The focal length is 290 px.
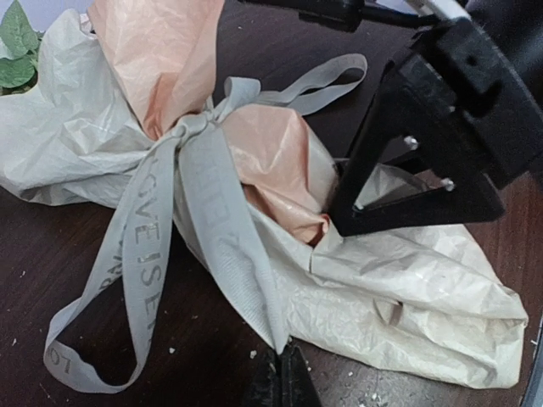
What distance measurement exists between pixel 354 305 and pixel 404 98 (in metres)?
0.10

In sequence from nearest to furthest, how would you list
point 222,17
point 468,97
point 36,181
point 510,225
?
point 468,97, point 36,181, point 510,225, point 222,17

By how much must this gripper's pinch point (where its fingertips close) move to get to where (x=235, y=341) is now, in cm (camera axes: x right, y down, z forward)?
(-2.3, 1.2, 3.8)

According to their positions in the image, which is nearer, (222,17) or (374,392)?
(374,392)

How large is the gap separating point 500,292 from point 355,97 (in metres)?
0.19

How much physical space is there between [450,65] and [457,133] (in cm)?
2.2

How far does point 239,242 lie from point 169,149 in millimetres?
50

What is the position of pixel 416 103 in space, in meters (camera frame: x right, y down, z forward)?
(0.040, -0.032, 0.074)

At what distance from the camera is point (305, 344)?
132 millimetres

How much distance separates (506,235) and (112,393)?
0.27 meters

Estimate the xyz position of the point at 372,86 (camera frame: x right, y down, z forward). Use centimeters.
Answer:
(8.6, -11.6, 23.8)

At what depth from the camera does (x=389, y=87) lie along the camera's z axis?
0.08m

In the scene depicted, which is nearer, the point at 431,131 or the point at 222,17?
the point at 431,131

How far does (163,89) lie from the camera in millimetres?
116

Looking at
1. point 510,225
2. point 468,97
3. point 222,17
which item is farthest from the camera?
point 222,17

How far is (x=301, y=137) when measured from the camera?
0.12m

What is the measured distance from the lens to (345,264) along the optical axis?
4.68 inches

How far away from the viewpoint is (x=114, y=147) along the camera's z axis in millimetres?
124

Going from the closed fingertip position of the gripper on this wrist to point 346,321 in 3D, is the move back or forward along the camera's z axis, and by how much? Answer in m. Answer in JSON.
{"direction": "forward", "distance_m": 0.033}

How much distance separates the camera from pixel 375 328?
12.6cm

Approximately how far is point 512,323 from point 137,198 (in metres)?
0.21

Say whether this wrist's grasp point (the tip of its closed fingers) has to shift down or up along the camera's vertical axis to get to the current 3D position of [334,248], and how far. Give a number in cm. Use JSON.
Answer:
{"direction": "up", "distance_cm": 3.5}

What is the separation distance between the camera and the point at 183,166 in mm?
113

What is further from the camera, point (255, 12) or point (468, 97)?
point (255, 12)

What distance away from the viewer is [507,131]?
61mm

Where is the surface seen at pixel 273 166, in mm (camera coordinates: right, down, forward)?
(-3, -19, 119)

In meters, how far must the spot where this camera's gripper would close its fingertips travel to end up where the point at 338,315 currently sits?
0.04
